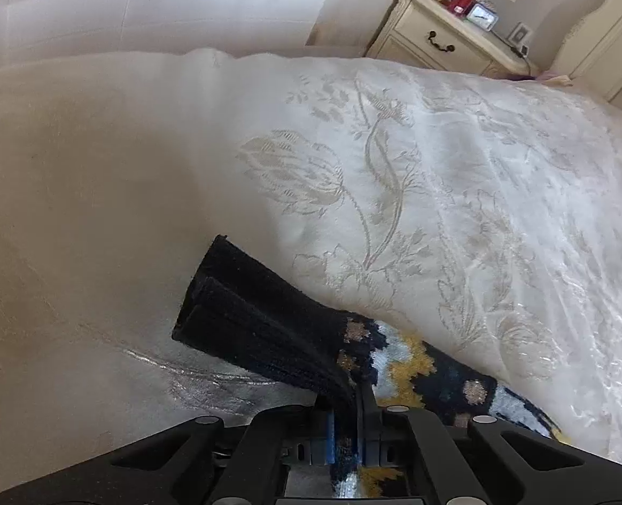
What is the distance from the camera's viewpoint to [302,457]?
0.320 ft

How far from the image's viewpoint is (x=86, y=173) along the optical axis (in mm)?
144

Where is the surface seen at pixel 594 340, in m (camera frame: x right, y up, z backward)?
(0.226, -0.065, -0.253)

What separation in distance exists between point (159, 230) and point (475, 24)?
1.437m

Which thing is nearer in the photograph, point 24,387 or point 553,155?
point 24,387

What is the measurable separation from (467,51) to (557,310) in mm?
1183

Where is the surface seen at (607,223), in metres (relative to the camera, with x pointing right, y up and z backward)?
(0.381, 0.050, -0.411)

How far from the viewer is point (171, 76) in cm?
20.0

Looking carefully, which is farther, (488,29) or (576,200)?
(488,29)

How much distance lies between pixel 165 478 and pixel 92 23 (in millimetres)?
939

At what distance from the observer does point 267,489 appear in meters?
0.062

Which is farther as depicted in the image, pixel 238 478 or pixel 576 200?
pixel 576 200

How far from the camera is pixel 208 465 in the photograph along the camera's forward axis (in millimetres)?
76

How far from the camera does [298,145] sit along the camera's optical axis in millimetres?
199

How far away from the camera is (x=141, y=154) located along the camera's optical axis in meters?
0.160

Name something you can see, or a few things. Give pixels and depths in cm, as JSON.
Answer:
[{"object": "cream wooden nightstand", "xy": [437, 44], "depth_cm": 118.6}]

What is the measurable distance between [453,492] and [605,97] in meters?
1.557

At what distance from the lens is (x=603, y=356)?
0.249 metres
